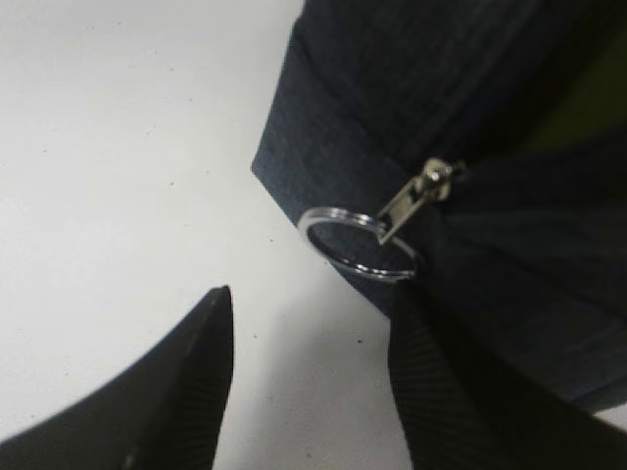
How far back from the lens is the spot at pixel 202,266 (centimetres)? 19.7 cm
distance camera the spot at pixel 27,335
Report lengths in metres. 0.189 m
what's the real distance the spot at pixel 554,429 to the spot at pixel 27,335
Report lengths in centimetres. 19.1 cm
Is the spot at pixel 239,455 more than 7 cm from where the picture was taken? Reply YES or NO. YES
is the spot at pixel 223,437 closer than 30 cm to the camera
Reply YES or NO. YES
